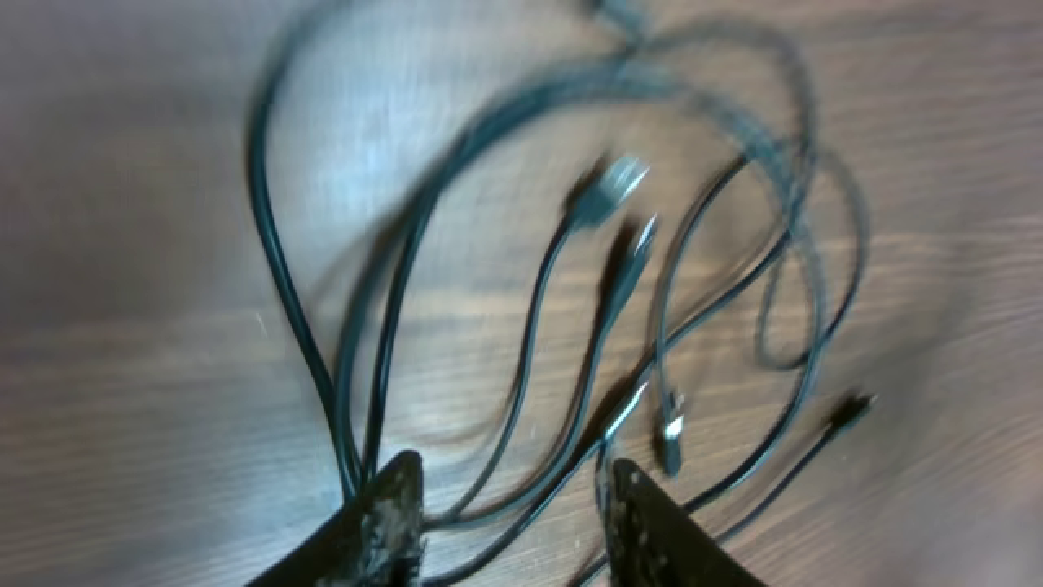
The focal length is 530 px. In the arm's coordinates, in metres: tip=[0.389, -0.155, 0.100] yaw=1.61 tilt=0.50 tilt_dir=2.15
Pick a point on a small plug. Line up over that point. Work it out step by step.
Small plug: pixel (610, 181)
Spot straight below the gripper: (394, 331)
Offset right in the picture ≈ 0.089 m
Offset up in the picture ≈ 0.054 m
Picture right, in the arm's axes = (cos(yaw), sin(yaw)) = (cos(1.61), sin(1.61)) = (-0.039, 0.999)
Picture up, in the arm's axes = (-sin(yaw), cos(yaw)) = (-0.999, -0.039)
Move = offset right * picture right + offset up * picture up = 0.089 * (-0.039, 0.999) + 0.054 * (-0.999, -0.039) = (-0.057, 0.087) m
New position = tip + move = (0.389, -0.155) + (-0.057, 0.087) = (0.332, -0.068) m
Distance to move = sqrt((-0.057)^2 + 0.087^2) = 0.104 m
Lined up before moving (within 0.02 m)? 0.104 >= 0.02, so no
